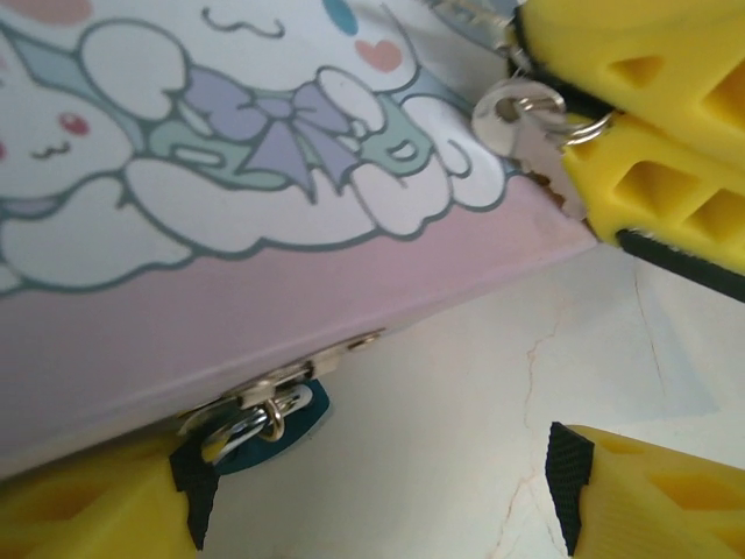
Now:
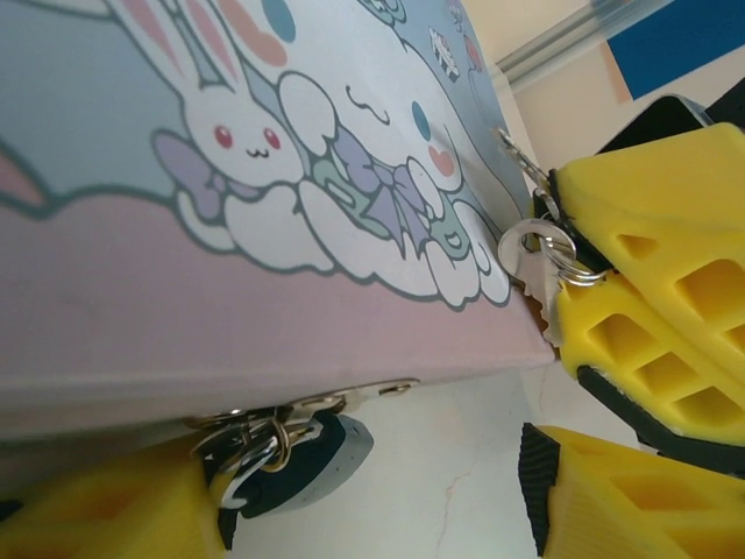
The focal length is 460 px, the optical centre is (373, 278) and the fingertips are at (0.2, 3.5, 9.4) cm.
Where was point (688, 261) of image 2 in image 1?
[710, 68]
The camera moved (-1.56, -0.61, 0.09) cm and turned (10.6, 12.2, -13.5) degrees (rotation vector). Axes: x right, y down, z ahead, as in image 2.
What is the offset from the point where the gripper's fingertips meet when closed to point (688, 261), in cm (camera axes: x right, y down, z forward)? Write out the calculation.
In image 1: (710, 68)
Lens distortion: small
Without the rotation = (710, 68) rotated by (-10.6, -12.2, 13.5) degrees = (590, 240)
Disparity in x = 590 - 688 = -98 px
Pixels from centre = 590 - 373 = 217 px
Depth = (focal length · move right - pixels from centre · move ahead) / disparity = (460 · (-1.56) - 217 · 0.09) / (-98) = (-717.6 - 19.53) / (-98) = -737.13 / (-98) = 7.5 cm
Right of the camera = (x - centre x) · depth / focal length = (688 - 373) · 7.5 / 460 = 5.1 cm
Down from the camera = (y - centre y) · depth / focal length = (261 - 278) · 7.5 / 460 = -0.3 cm
From the fingertips = (right, down, depth) - fingertips = (5.1, -0.3, 7.5) - (0.2, 3.5, 9.4) = (4.9, -3.8, -1.9) cm
If I closed now, would that point be between the fingertips? no
